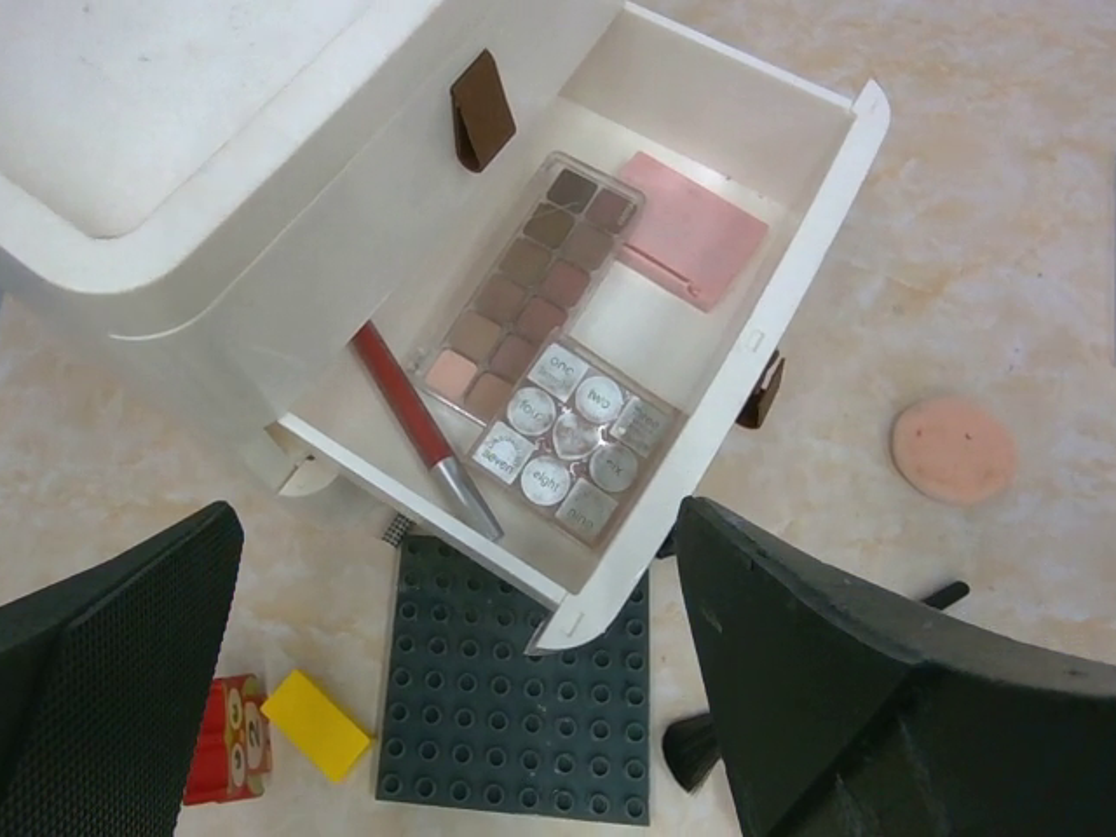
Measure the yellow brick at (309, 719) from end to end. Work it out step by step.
Physical size ~ 4.9 cm
Endpoints: (278, 688), (354, 763)
Apparent size = sqrt((354 - 278)**2 + (763 - 688)**2) = 107 px
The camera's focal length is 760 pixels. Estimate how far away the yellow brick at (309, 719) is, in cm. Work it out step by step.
Distance = focal length * physical size / apparent size = 760 * 4.9 / 107 = 34.8 cm
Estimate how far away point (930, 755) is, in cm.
7.0
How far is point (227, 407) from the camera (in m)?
0.245
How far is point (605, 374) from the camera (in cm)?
31.9
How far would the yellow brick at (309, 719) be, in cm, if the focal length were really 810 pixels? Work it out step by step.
Distance = focal length * physical size / apparent size = 810 * 4.9 / 107 = 37.1 cm
